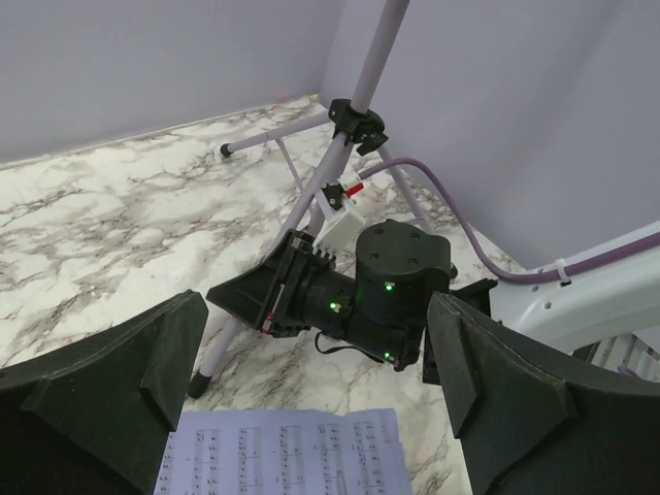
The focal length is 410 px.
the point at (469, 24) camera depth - 652 mm.
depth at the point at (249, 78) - 753 mm.
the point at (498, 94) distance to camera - 666 mm.
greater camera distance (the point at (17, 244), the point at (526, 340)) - The point at (17, 244).
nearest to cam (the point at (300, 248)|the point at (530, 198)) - The point at (300, 248).
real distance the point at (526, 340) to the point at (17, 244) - 558 mm.
